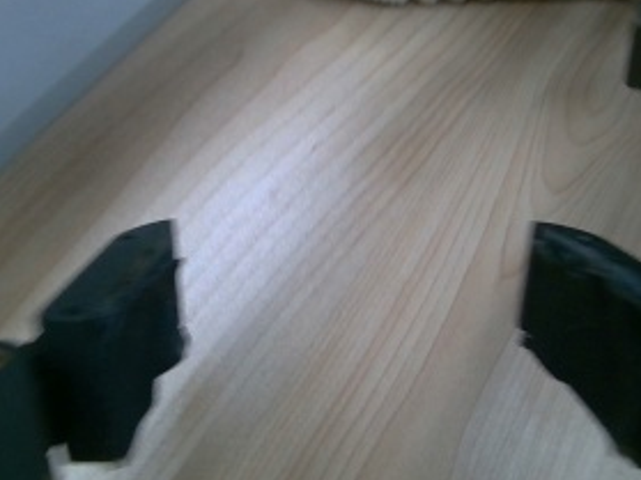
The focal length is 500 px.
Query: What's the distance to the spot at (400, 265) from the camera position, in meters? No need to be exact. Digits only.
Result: 0.17
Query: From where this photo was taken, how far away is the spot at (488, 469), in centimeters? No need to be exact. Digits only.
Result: 15
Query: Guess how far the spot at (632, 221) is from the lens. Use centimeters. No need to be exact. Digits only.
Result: 20
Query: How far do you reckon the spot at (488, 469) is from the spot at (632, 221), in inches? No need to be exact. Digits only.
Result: 5
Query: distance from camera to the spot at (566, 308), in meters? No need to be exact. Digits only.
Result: 0.08
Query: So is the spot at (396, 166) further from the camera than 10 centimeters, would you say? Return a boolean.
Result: True
